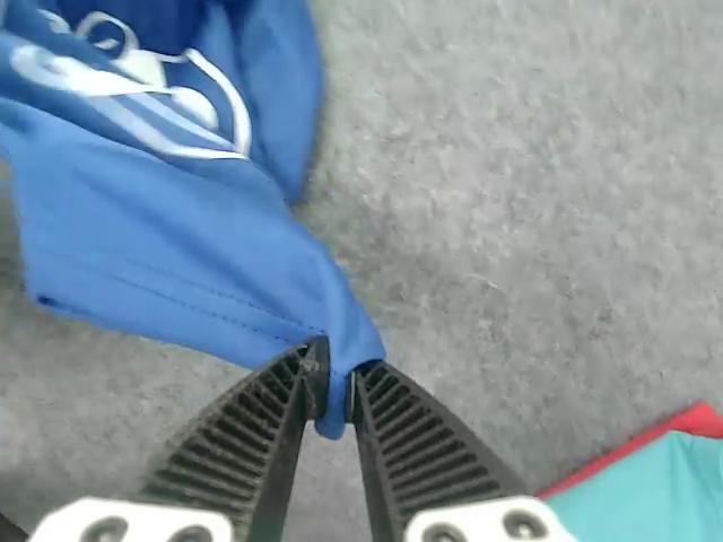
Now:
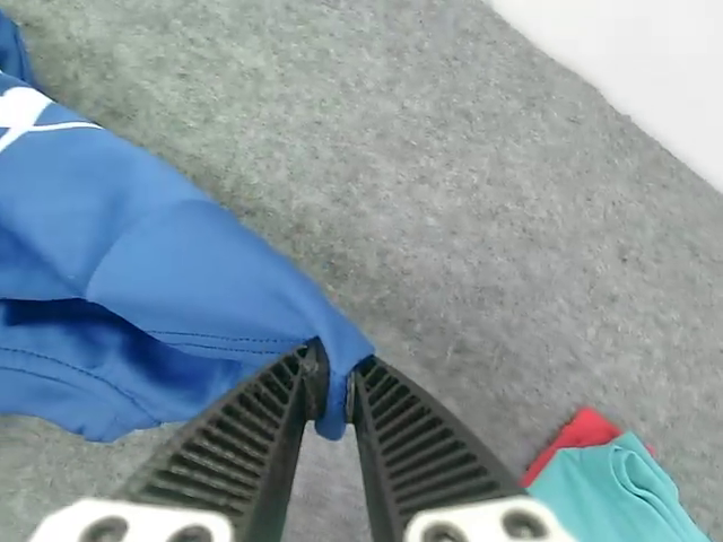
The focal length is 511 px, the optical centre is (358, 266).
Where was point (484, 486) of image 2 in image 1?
on the gripper
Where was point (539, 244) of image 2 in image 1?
[704, 232]
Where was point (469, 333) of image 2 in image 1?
[609, 297]
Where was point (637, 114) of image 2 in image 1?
out of view
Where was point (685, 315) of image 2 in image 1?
out of view
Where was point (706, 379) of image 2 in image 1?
out of view
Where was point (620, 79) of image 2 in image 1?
out of view
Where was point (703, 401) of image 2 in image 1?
out of view
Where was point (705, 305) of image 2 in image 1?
out of view
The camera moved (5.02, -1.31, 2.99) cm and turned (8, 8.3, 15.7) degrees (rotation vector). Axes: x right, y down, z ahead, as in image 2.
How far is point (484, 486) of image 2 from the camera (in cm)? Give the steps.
In image 1: it moves with the camera, so can't triangulate
Estimated depth ≈ 8.3 cm
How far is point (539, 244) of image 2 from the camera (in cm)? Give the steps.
In image 1: (704, 232)
Lens distortion: small
With the camera's turn undone = (704, 232) rotated by (-8, -8.3, -15.7) degrees = (592, 228)
Shift in x = 592 - 539 = 53 px
Pixels from centre = 592 - 358 = 234 px
Depth = (focal length · move right - pixels from centre · move ahead) / shift = (511 · 5.02 - 234 · 2.99) / 53 = (2565.22 - 699.66) / 53 = 1865.56 / 53 = 35.2 cm
